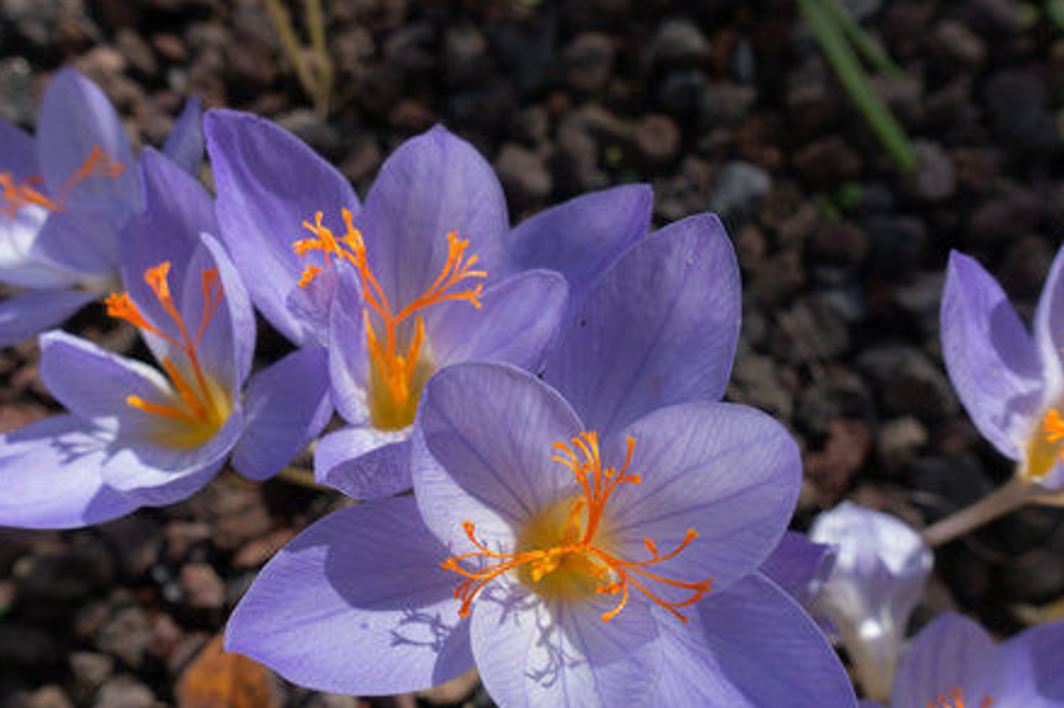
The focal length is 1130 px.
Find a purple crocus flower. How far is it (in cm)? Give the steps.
Location: (582, 541)
Endpoints: (233, 614), (796, 498)
Size in pixels = √((796 - 233)² + (614 - 498)²) = 575 px
Physical size ≈ 6.5 cm
Depth = focal length · physical size / size in pixels = 1130 · 6.5 / 575 = 12.8 cm
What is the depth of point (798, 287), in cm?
21.8
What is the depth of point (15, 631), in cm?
19.5
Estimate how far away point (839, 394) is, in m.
0.211
